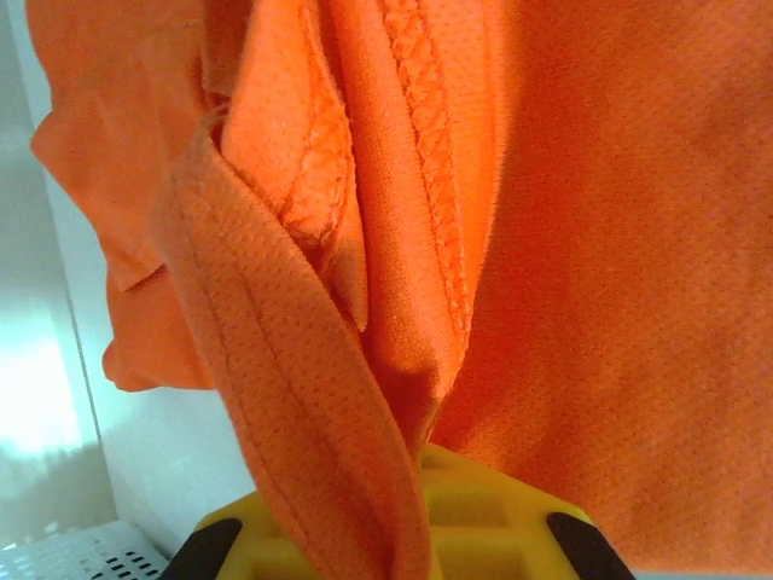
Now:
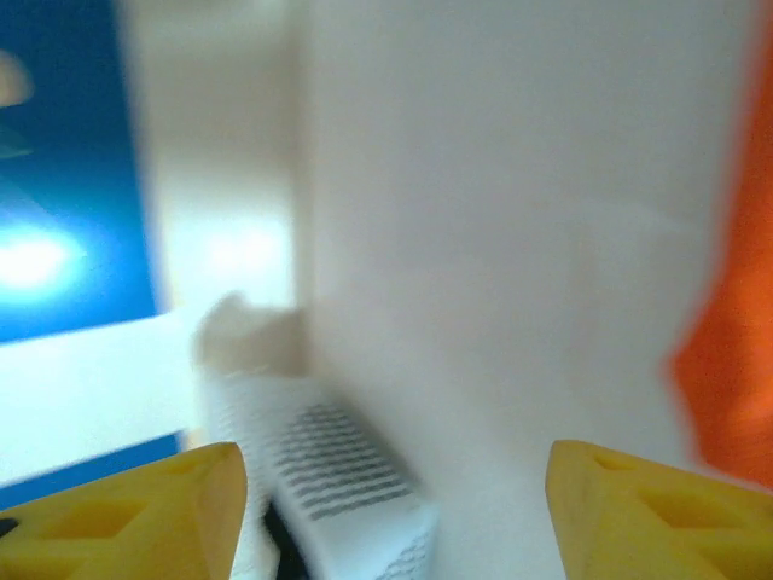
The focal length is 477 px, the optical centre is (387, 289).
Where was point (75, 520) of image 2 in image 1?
on the gripper
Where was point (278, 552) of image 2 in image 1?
out of view
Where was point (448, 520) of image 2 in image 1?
out of view
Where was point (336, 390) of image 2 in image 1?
[150, 527]
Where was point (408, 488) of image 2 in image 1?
out of view
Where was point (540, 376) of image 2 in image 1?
hidden
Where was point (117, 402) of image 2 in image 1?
out of view
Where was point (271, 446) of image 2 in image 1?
out of view
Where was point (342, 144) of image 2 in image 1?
[98, 254]
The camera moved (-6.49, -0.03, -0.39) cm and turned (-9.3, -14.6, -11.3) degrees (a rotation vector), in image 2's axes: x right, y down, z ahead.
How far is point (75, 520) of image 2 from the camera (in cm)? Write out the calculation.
In image 1: it moves with the camera, so can't triangulate
Estimated depth: about 6.7 cm
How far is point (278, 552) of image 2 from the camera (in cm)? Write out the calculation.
In image 1: out of view, so can't triangulate
Estimated depth: about 47.6 cm
